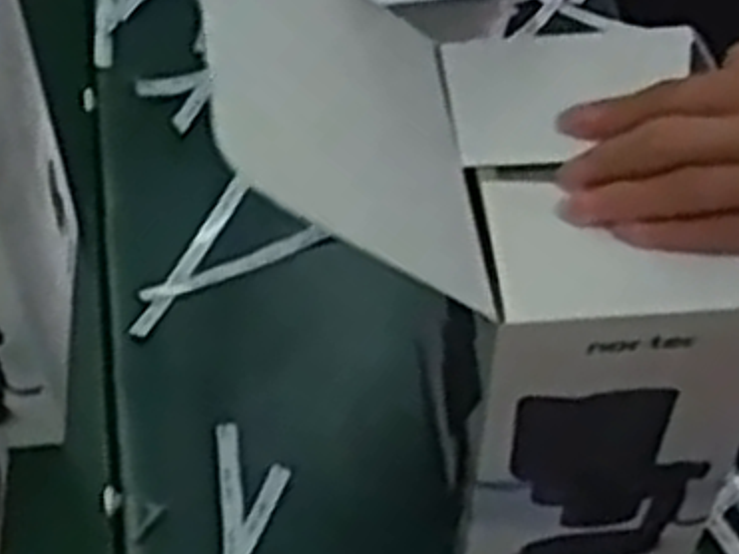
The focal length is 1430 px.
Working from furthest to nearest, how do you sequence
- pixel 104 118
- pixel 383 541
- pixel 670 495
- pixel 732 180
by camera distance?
1. pixel 104 118
2. pixel 383 541
3. pixel 670 495
4. pixel 732 180

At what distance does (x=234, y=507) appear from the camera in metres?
0.74

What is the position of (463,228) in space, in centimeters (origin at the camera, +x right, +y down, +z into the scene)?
(3.6, -1.9, 54.3)

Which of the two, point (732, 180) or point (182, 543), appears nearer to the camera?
point (732, 180)

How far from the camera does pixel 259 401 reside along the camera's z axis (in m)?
0.76

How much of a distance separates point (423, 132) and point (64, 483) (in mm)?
312

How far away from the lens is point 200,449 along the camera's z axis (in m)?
0.76

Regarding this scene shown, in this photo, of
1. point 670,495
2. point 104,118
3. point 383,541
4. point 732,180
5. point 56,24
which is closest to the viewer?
point 732,180

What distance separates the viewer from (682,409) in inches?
23.25

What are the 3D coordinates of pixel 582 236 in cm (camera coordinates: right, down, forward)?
(8.2, -1.6, 55.1)

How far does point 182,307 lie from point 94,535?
14.0 cm

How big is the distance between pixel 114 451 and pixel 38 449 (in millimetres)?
40

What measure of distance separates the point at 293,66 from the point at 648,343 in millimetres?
169

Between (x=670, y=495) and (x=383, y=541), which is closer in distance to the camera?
(x=670, y=495)

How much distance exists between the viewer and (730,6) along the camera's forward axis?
1.41 meters

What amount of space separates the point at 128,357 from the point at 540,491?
0.885ft

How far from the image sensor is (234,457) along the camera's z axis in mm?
750

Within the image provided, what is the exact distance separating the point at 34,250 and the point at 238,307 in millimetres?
136

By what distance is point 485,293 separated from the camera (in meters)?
0.52

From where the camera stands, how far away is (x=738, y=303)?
0.53 m

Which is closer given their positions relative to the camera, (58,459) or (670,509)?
(670,509)

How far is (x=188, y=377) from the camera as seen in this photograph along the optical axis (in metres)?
0.79

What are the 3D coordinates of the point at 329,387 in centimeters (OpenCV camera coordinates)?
(-2.1, 5.9, 76.9)
